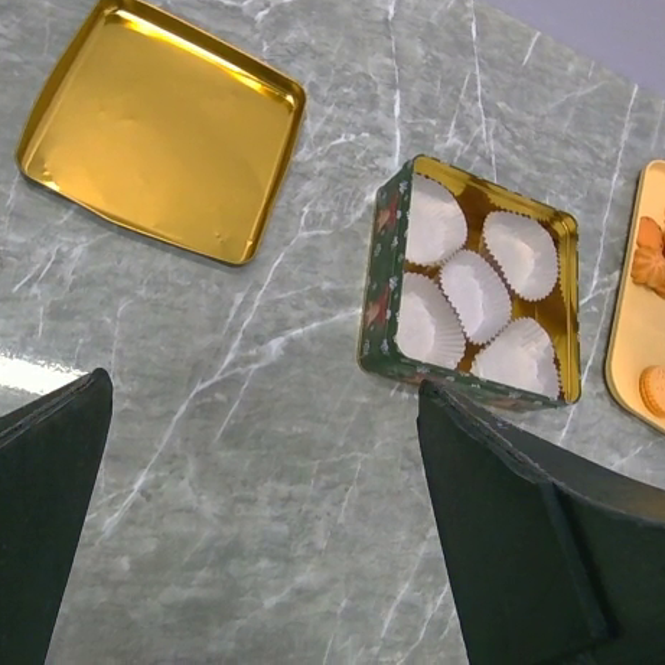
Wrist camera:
Question: Would you say the yellow tray at (x=163, y=130) is wider than 30 cm? Yes or no?
Answer: no

Question: Could you tell me how far apart the yellow tray at (x=163, y=130) and the orange cookie at (x=659, y=387) really are?
Answer: 50.2 cm

